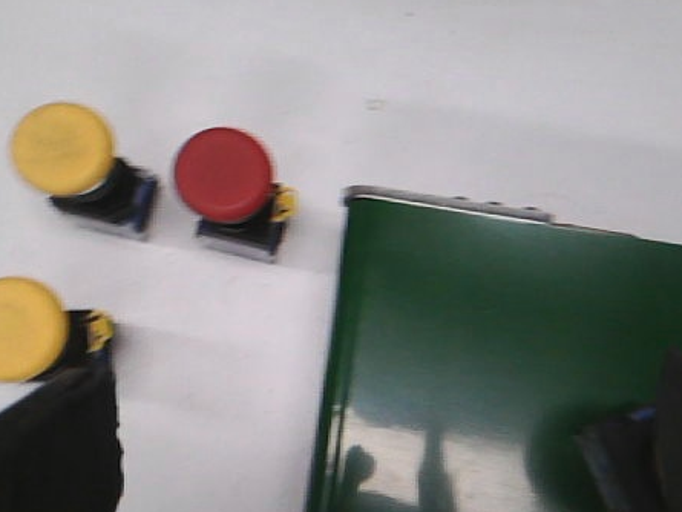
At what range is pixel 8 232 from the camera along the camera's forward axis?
0.359 meters

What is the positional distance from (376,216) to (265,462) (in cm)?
12.1

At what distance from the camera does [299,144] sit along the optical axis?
0.370 m

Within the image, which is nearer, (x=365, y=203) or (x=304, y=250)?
(x=365, y=203)

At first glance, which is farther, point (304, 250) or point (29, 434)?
point (304, 250)

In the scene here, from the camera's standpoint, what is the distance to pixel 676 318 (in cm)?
27.6

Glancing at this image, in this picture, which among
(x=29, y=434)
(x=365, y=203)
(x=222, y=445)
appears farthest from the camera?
(x=222, y=445)

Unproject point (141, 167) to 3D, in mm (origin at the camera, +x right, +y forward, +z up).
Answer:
(-95, 368, 42)

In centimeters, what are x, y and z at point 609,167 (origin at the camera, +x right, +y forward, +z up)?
(13.3, 36.4, 4.4)

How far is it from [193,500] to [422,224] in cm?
15.3

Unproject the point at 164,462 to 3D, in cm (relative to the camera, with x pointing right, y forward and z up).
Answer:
(-7.5, 33.0, -8.8)

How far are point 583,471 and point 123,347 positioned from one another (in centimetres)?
20.2

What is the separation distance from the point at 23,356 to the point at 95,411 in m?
0.193

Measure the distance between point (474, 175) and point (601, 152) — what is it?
65 millimetres

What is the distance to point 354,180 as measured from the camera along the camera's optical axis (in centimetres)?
36.4

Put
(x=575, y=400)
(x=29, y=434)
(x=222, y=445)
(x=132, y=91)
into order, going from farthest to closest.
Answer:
(x=132, y=91) > (x=222, y=445) > (x=575, y=400) > (x=29, y=434)

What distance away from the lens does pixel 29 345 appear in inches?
10.61

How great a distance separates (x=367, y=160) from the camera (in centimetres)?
36.7

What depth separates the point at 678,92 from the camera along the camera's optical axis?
0.377m

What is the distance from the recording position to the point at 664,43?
1.263ft

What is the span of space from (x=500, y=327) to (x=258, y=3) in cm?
22.0

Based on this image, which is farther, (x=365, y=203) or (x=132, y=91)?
(x=132, y=91)

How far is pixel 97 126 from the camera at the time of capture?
0.295m
